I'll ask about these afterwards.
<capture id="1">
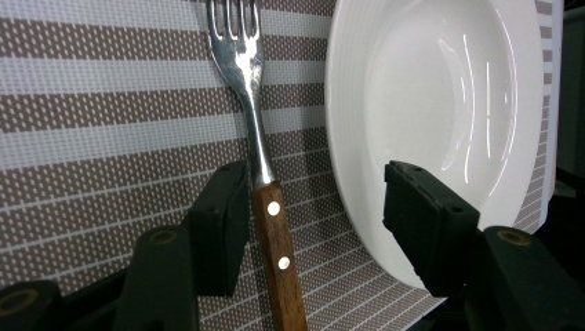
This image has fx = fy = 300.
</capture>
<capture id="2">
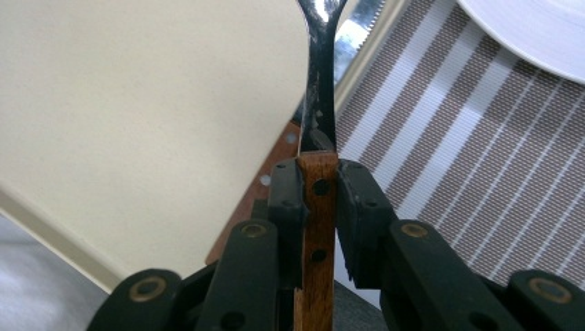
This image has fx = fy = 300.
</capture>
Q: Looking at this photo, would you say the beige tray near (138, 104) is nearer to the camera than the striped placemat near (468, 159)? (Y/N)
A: N
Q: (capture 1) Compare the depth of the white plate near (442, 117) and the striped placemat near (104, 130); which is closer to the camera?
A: Between the white plate near (442, 117) and the striped placemat near (104, 130), the one that comes first in depth is the striped placemat.
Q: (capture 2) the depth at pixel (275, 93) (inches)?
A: Pixel (275, 93) appears at a camera distance of 7.1 inches.
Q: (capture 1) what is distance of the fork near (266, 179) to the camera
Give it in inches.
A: The fork near (266, 179) appears at a camera distance of 5.3 inches.
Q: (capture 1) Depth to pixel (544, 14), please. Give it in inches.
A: Measured from the camera, pixel (544, 14) is 11.5 inches away.
